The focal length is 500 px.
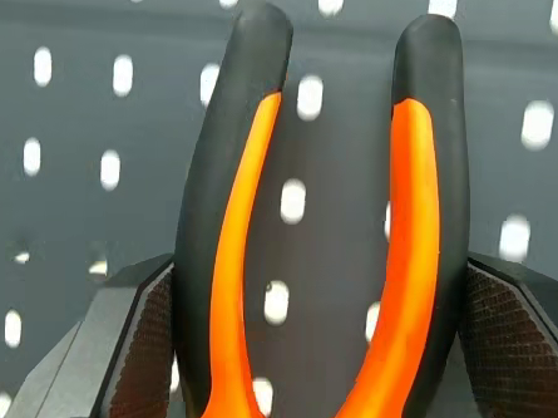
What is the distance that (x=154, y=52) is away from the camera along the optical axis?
118 millimetres

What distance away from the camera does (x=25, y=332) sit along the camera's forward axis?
120mm

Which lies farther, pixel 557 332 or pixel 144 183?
pixel 144 183

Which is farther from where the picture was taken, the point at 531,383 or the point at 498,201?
the point at 498,201

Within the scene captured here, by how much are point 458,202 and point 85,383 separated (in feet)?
0.21

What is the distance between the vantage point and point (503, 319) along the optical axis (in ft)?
0.25

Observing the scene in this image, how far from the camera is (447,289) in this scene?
8.3cm

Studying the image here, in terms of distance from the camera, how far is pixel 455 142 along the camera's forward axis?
0.286ft

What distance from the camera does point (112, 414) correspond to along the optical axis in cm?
5.9

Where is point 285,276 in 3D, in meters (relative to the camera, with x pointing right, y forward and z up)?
(0.002, 0.111, -0.015)

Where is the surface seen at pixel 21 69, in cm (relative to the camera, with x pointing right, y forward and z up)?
(-6.5, 12.3, 3.6)

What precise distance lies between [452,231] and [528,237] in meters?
0.03

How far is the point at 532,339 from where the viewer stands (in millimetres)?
70

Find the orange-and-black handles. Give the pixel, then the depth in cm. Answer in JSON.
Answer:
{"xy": [240, 235], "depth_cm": 8.3}

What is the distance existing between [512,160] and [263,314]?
0.06 m

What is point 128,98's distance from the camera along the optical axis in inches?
4.64

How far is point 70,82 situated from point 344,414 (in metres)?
0.10
